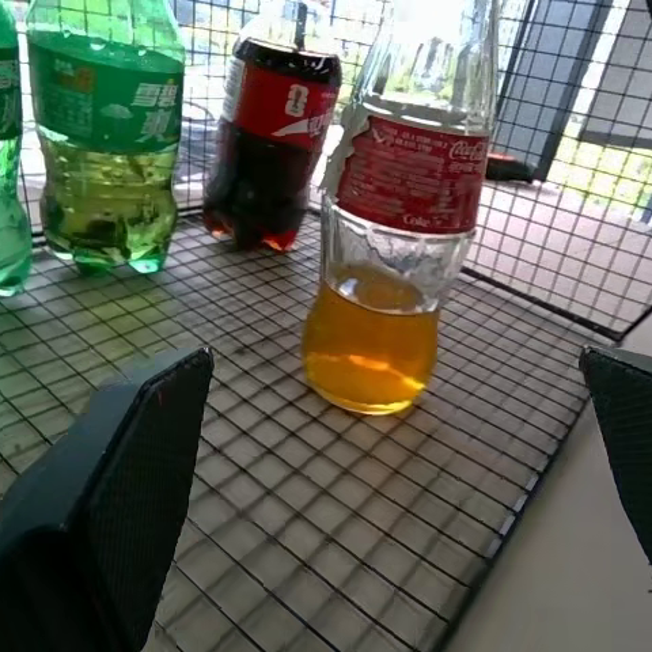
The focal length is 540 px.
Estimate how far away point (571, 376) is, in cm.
27.7
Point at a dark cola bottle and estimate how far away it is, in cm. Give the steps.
Position in the image: (285, 67)
Endpoints: (223, 111), (325, 136)
Size in the image = √((325 − 223)² + (136 − 111)²) = 105 px
Physical size ≈ 5.8 cm
Distance = focal length × physical size ÷ size in the image = 540 × 5.8 ÷ 105 = 29.8 cm
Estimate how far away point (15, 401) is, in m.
0.181
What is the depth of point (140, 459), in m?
0.068
